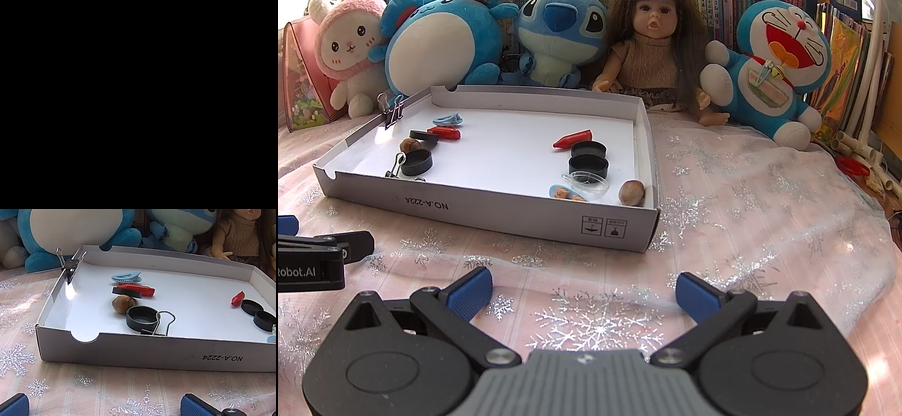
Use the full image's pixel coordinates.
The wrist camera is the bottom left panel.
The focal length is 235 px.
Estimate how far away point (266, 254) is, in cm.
38.0
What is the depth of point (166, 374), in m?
0.177
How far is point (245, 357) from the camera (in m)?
0.168
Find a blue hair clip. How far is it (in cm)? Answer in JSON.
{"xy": [127, 277], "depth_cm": 29.3}
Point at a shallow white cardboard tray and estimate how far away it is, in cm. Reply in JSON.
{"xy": [186, 359], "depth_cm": 17.3}
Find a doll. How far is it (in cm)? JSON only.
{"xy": [243, 218], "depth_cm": 35.0}
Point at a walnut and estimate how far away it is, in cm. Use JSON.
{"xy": [123, 304], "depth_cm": 23.5}
